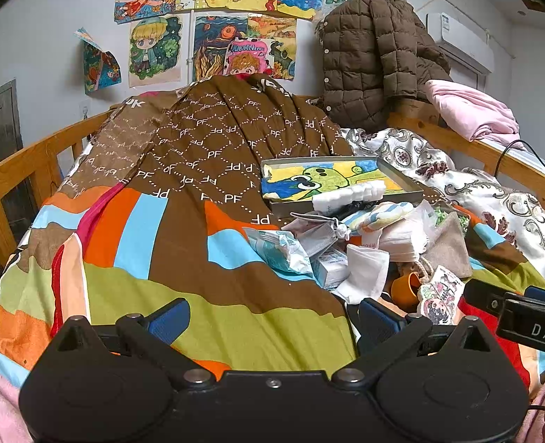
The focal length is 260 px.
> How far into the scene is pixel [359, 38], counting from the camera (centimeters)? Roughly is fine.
84 cm
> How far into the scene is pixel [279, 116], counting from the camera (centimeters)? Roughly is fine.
83 cm
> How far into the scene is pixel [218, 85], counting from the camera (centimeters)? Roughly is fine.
89 cm
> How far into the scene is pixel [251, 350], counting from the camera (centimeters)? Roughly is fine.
23 cm
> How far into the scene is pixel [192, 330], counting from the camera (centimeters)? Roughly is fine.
23 cm
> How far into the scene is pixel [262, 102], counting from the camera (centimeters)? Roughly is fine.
86 cm
